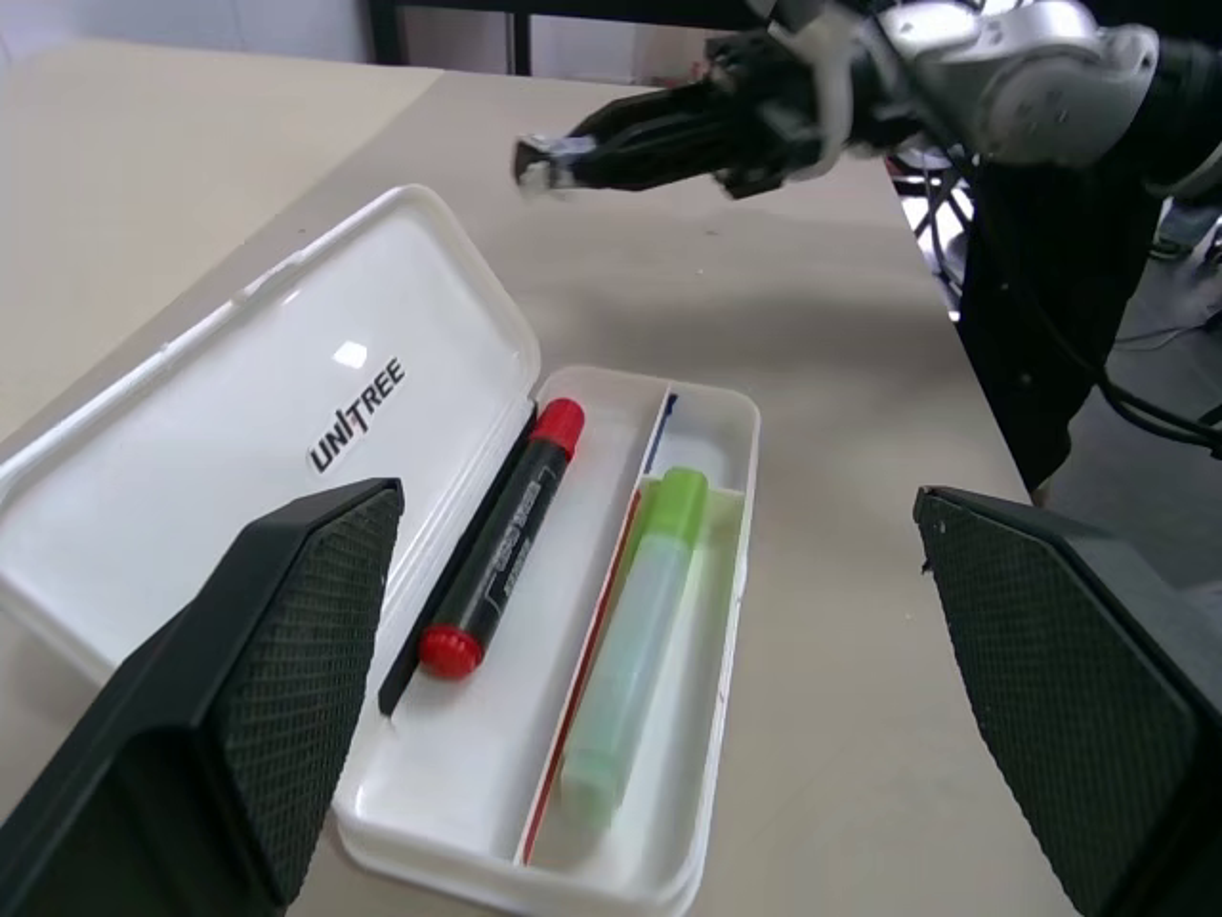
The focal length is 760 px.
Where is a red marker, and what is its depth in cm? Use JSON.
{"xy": [455, 640], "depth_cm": 20.4}
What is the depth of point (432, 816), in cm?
17.7
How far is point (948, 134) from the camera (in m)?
0.316
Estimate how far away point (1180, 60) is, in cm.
29.4
